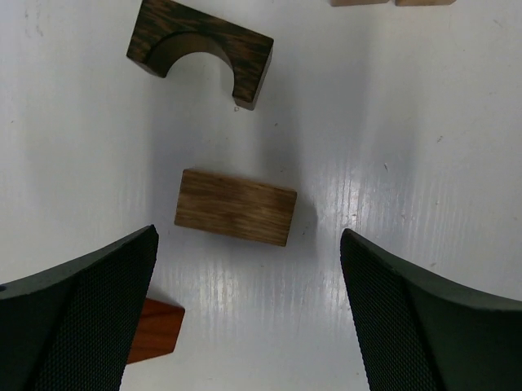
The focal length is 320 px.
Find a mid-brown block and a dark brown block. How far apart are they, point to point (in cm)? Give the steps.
Mid-brown block: at (216, 204), depth ≈ 16.4 cm
Dark brown block: at (171, 30), depth ≈ 13.8 cm
Difference in the image plane ≈ 7.8 cm
Depth difference = 16.4 - 13.8 = 2.6 cm
Total distance = sqrt(difference in the image plane^2 + depth difference^2) = sqrt(7.8^2 + 2.6^2) = 8.2 cm
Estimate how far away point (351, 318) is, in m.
0.187
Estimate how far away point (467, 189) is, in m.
0.177
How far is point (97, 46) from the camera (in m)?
0.166
